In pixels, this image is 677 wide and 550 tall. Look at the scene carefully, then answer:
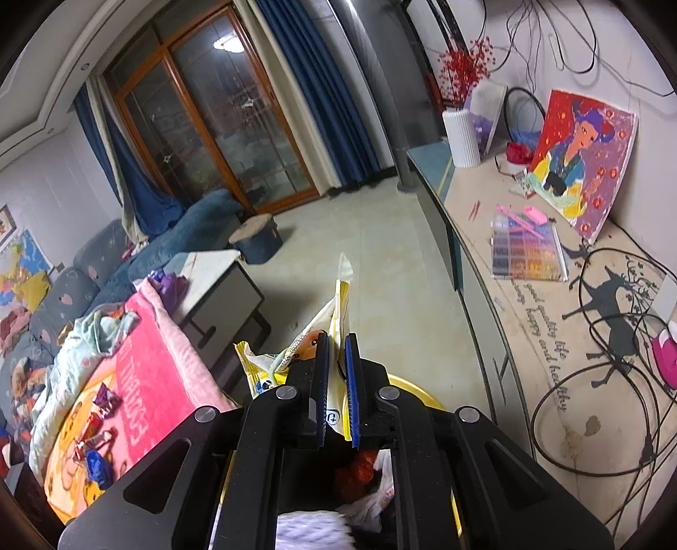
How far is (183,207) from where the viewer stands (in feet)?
7.185

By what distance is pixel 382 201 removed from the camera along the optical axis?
1.752 m

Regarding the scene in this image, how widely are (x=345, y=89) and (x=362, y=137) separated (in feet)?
1.295

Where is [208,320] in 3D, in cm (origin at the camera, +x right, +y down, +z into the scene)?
(-46.8, 15.6, 86.4)

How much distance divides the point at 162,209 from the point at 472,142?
105.80 inches

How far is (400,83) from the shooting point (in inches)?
47.43

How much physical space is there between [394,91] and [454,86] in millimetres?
782

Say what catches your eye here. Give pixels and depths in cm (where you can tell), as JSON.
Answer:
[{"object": "low cabinet", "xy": [550, 339], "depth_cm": 26.5}, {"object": "small grey table", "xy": [216, 287], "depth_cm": 88.0}, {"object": "foam net", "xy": [308, 528]}]

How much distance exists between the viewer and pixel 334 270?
1364mm

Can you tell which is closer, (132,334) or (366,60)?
(132,334)

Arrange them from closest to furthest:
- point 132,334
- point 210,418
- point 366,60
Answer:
point 210,418 → point 132,334 → point 366,60

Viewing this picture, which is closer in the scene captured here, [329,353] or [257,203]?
[329,353]

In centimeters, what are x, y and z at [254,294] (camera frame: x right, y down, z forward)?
(-34.7, 7.0, 105.7)

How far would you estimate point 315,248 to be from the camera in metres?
1.613

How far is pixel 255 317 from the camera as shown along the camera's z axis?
1.101 meters

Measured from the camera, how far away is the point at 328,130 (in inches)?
65.64

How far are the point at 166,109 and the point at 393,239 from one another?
99.16 inches

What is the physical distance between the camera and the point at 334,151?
1.761 metres
